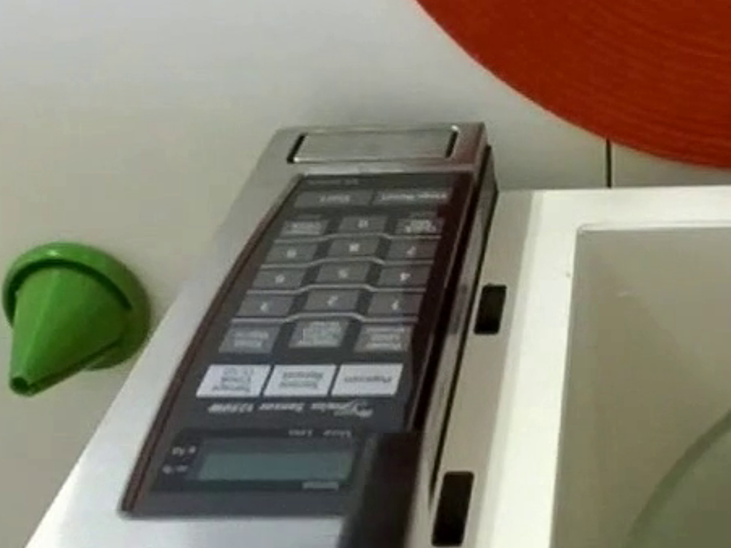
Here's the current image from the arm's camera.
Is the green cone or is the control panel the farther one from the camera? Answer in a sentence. Between the green cone and the control panel, the greater distance from the camera belongs to the green cone.
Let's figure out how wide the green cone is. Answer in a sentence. Edge to edge, the green cone spans 6.4 cm.
